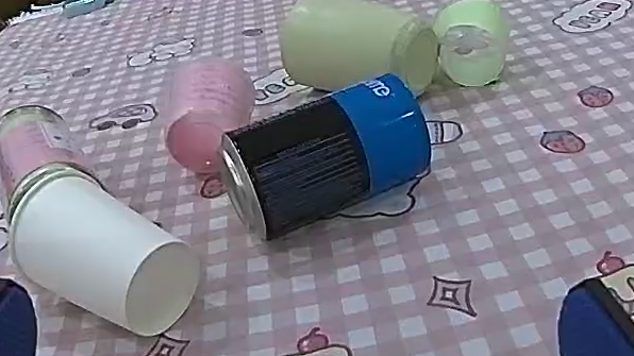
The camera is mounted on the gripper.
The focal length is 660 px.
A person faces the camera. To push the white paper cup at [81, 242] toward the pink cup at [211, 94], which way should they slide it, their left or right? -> left
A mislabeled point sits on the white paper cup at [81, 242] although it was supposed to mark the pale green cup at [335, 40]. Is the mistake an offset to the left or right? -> left
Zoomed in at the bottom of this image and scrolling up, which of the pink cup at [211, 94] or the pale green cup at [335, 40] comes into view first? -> the pink cup
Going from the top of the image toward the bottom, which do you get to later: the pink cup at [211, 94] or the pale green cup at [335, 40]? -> the pink cup
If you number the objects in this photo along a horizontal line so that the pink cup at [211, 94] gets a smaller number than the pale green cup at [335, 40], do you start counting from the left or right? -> left
